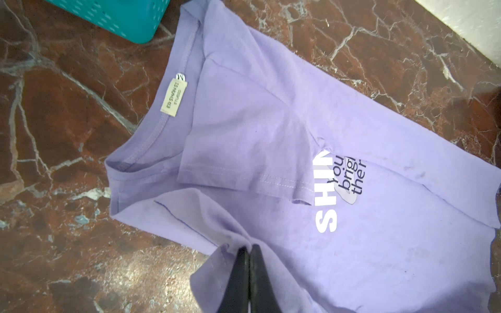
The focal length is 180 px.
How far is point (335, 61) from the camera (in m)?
0.271
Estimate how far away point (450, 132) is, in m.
0.332
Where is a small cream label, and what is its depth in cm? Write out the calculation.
Pixel: (178, 85)
Opposite edges: (167, 113), (182, 74)
Size in pixels = sqrt((182 - 167)^2 + (113 - 74)^2) = 42 px
Physical size: about 4.7 cm
Distance = focal length * physical size / size in pixels = 180 * 4.7 / 42 = 20.1 cm
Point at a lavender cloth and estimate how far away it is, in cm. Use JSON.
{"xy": [216, 178], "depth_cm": 20.3}
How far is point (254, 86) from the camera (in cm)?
21.9
